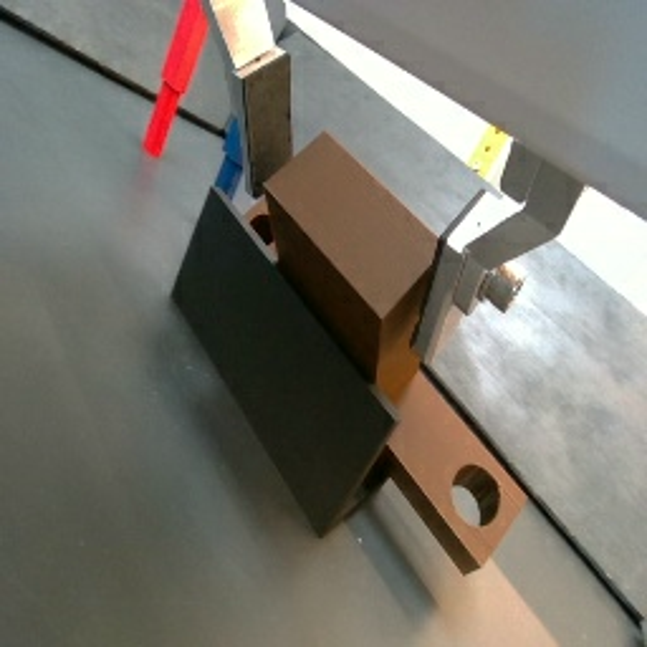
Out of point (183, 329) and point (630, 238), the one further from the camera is point (630, 238).
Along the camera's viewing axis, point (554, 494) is 31.3 centimeters out.
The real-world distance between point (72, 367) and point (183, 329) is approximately 5.8 centimeters.
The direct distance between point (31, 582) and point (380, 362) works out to 10.8 centimeters.
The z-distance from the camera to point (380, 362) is 14.2 centimeters.
